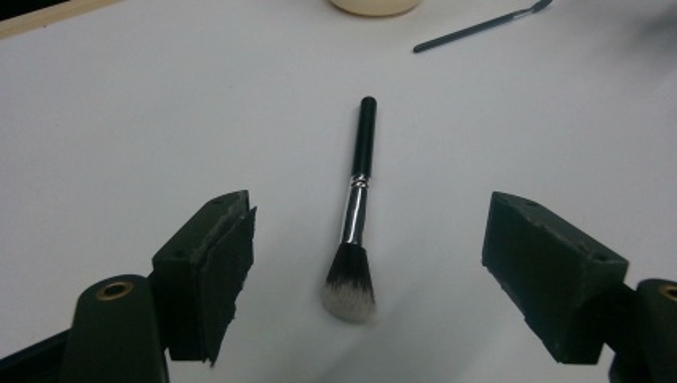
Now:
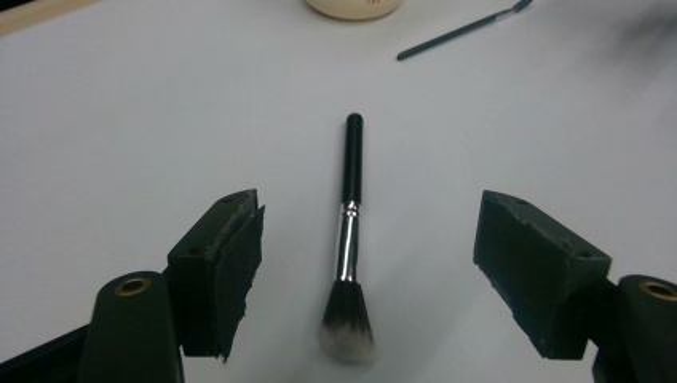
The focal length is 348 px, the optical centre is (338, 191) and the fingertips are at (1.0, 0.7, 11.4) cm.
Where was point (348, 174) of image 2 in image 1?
[359, 152]
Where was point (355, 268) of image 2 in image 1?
[361, 235]
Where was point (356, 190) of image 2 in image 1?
[366, 166]
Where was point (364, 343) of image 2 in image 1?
[366, 301]
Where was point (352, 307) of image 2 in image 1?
[355, 266]
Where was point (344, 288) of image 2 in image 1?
[349, 249]
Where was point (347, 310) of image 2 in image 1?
[350, 268]
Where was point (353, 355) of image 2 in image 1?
[354, 311]
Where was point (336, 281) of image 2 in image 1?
[341, 244]
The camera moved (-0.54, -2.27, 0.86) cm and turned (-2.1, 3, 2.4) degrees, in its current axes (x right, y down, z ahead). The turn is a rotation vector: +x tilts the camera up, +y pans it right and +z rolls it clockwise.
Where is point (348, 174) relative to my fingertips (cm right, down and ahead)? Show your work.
In image 1: (359, 152)
Lens distortion: small
With the camera's turn undone = (359, 152) rotated by (2.1, -3, -2.4) degrees = (339, 139)
Parallax in y = 139 − 174 = -35 px
Pixels from centre = 139 − 191 = -52 px
Depth = (focal length × move down − pixels from centre × move ahead) / parallax = (348 × (-2.27) − (-52) × 0.86) / (-35) = (-789.96 − (-44.72)) / (-35) = -745.24 / (-35) = 21.3 cm
Right of the camera = (x − centre x) × depth / focal length = (348 − 338) × 21.3 / 348 = 0.6 cm
Down from the camera = (y − centre y) × depth / focal length = (174 − 191) × 21.3 / 348 = -1.0 cm
Offset = (right, down, depth) − fingertips = (0.6, -1.0, 21.3) − (1.0, 0.7, 11.4) = (-0.4, -1.7, 9.9) cm
Between the fingers? no
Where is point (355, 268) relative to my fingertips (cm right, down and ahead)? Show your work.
In image 1: (361, 235)
Lens distortion: small
With the camera's turn undone = (361, 235) rotated by (2.1, -3, -2.4) degrees = (344, 221)
Parallax in y = 221 − 268 = -47 px
Pixels from centre = 221 − 191 = 30 px
Depth = (focal length × move down − pixels from centre × move ahead) / parallax = (348 × (-2.27) − 30 × 0.86) / (-47) = (-789.96 − 25.8) / (-47) = -815.76 / (-47) = 17.4 cm
Right of the camera = (x − centre x) × depth / focal length = (355 − 338) × 17.4 / 348 = 0.8 cm
Down from the camera = (y − centre y) × depth / focal length = (268 − 191) × 17.4 / 348 = 3.9 cm
Offset = (right, down, depth) − fingertips = (0.8, 3.9, 17.4) − (1.0, 0.7, 11.4) = (-0.2, 3.2, 6.0) cm
Between the fingers? no
